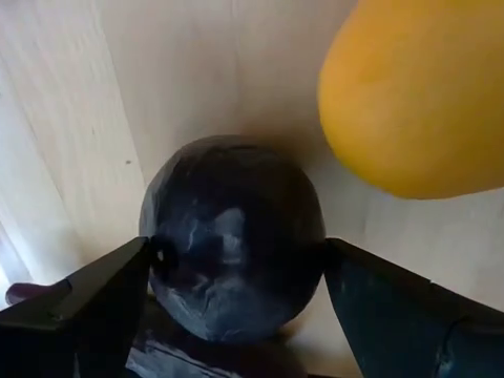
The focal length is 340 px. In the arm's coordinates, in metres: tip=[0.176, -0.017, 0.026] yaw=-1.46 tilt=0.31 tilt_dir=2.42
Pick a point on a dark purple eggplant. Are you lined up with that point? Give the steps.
Dark purple eggplant: pixel (233, 246)
Where the gripper would land: (241, 251)
Gap right in the image ≈ 0.000 m
Gap up in the image ≈ 0.016 m
Image right, in the arm's axes = (cos(yaw), sin(yaw)) = (cos(-1.46), sin(-1.46)) = (0.111, -0.994)
Image up, in the arm's axes = (-sin(yaw), cos(yaw)) = (0.994, 0.111)
Move = gap right × image right + gap up × image up = 0.000 × (0.111, -0.994) + 0.016 × (0.994, 0.111) = (0.016, 0.002) m
New position = tip + move = (0.176, -0.017) + (0.016, 0.002) = (0.192, -0.015) m
Distance to move = √(0.016² + 0.002²) = 0.016 m
Lined up (within 0.02 m)? 0.016 < 0.02, so yes
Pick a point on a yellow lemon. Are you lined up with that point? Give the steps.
Yellow lemon: pixel (438, 95)
Where the gripper would land: (241, 251)
Gap right in the image ≈ 0.040 m
Gap up in the image ≈ 0.054 m
Image right, in the arm's axes = (cos(yaw), sin(yaw)) = (cos(-1.46), sin(-1.46)) = (0.111, -0.994)
Image up, in the arm's axes = (-sin(yaw), cos(yaw)) = (0.994, 0.111)
Move = gap right × image right + gap up × image up = 0.040 × (0.111, -0.994) + 0.054 × (0.994, 0.111) = (0.058, -0.034) m
New position = tip + move = (0.176, -0.017) + (0.058, -0.034) = (0.234, -0.051) m
Distance to move = √(0.058² + (-0.034)²) = 0.067 m
Lined up (within 0.02 m)? 0.067 ≥ 0.02, so no
